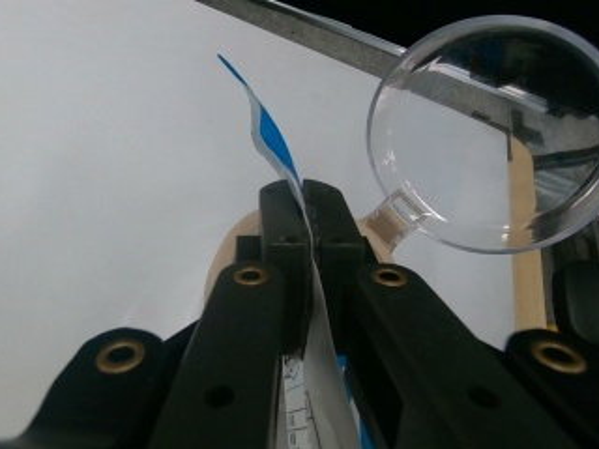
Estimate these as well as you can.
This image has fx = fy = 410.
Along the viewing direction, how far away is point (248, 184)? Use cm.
around 28.1 centimeters
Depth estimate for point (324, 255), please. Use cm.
around 9.1 centimeters
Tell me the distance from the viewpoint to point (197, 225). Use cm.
around 25.4 centimeters
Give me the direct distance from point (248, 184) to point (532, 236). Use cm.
around 18.2 centimeters
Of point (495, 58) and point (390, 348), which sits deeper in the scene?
point (495, 58)
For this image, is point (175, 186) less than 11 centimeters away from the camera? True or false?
false
